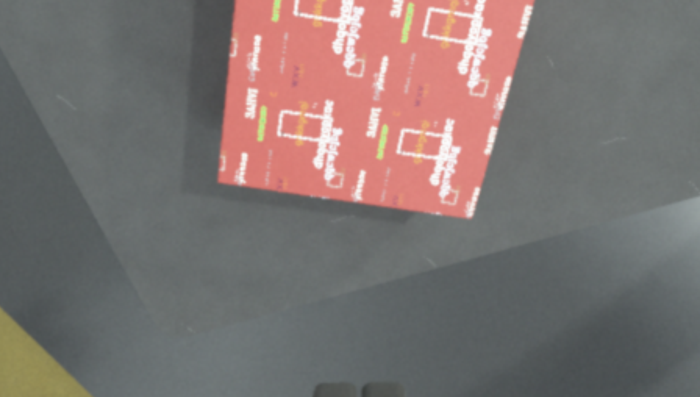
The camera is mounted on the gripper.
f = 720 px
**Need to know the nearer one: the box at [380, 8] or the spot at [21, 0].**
The box at [380, 8]

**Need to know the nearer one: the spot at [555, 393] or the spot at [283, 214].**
The spot at [283, 214]

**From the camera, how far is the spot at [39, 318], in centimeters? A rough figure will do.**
About 55 centimeters

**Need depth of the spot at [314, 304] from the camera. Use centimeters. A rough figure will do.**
About 55 centimeters

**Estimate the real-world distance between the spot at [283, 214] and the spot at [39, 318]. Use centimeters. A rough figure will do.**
About 21 centimeters

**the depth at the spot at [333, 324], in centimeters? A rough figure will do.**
About 56 centimeters

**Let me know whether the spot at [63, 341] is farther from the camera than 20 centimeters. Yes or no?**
Yes

